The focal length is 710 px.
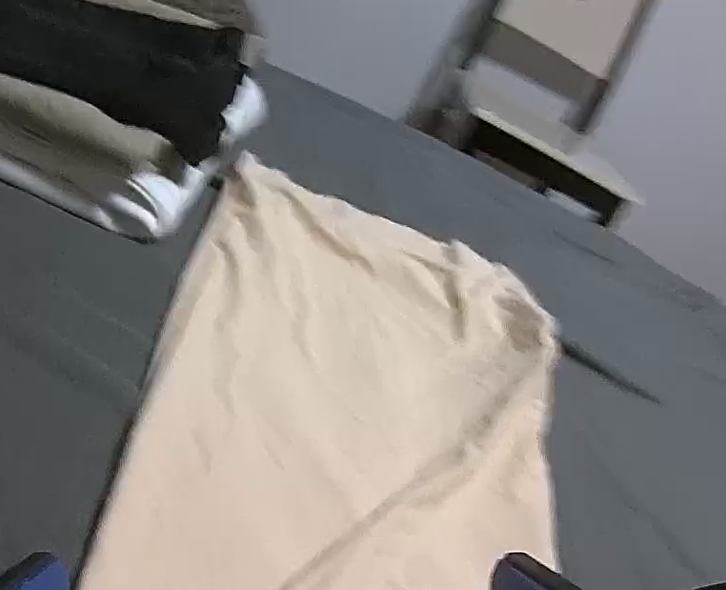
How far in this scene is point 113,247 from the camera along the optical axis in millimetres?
322

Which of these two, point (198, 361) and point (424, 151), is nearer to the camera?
point (198, 361)

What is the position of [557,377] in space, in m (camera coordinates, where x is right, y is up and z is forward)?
(0.120, -0.048, 0.425)

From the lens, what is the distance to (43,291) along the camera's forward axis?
276mm

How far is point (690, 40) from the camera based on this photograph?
5.592 feet

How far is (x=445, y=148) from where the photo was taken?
2.279 feet

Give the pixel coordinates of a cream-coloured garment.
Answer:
(336, 452)

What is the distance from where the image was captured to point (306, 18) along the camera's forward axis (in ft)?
5.575

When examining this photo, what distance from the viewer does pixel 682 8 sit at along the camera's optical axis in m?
1.661

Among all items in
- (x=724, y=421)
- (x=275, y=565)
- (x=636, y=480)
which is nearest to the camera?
(x=275, y=565)

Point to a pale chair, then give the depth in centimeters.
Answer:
[566, 44], 165.6 centimeters

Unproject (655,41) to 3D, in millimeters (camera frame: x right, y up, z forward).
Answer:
(782, 686, 1706)

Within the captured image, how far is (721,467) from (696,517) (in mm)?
90

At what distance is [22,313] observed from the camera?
0.853ft

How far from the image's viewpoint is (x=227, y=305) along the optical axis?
1.064 ft

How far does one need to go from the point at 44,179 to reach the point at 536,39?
1.557 m

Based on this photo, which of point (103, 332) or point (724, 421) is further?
point (724, 421)

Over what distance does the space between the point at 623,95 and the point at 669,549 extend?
5.477 feet

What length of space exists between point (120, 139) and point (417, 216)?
242 millimetres
